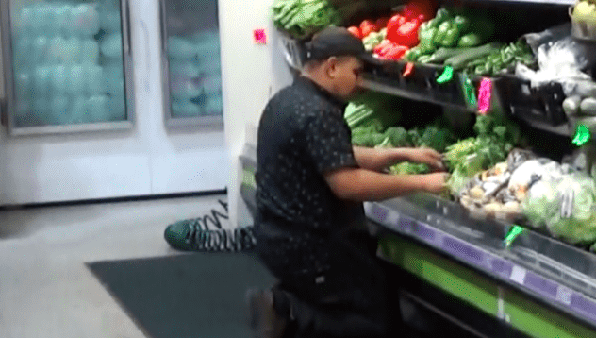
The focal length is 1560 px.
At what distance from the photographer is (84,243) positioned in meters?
9.41

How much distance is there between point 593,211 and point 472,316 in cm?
125

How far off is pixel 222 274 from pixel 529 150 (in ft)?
8.65

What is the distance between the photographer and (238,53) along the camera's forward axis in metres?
8.85

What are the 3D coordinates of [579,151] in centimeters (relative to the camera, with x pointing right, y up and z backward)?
(101, 6, -554)

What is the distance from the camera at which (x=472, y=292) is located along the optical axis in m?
5.71

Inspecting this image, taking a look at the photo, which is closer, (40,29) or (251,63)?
(251,63)

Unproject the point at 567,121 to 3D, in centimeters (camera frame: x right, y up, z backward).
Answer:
(91, 16, -524)

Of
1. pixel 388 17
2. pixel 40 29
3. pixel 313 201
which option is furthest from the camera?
pixel 40 29

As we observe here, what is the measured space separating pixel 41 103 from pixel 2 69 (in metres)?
0.36

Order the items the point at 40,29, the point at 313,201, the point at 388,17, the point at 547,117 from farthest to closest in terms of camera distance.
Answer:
1. the point at 40,29
2. the point at 388,17
3. the point at 313,201
4. the point at 547,117

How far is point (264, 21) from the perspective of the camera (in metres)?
8.78

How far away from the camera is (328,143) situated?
6.16 meters

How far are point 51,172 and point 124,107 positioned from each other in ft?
2.16

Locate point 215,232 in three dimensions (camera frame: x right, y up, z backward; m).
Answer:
(-0.46, -0.36, -8.90)

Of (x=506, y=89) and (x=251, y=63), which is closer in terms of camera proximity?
(x=506, y=89)

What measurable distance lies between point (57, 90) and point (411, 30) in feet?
13.5

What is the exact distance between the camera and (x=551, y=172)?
5.49 metres

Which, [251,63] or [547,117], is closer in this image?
[547,117]

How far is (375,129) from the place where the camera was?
25.7 feet

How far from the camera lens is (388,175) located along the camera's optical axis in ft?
20.1

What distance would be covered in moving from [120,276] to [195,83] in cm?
283

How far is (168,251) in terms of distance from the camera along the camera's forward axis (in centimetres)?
900
